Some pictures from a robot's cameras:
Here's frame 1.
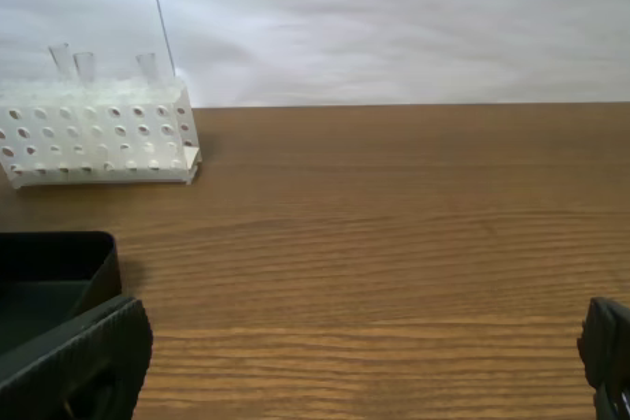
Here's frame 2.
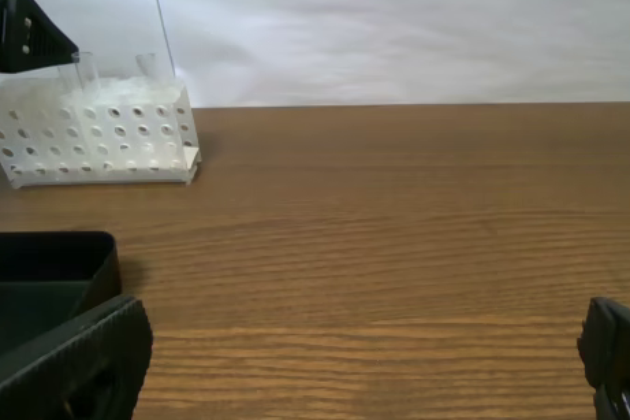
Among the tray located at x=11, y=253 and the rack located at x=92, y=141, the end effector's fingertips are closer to the tray.
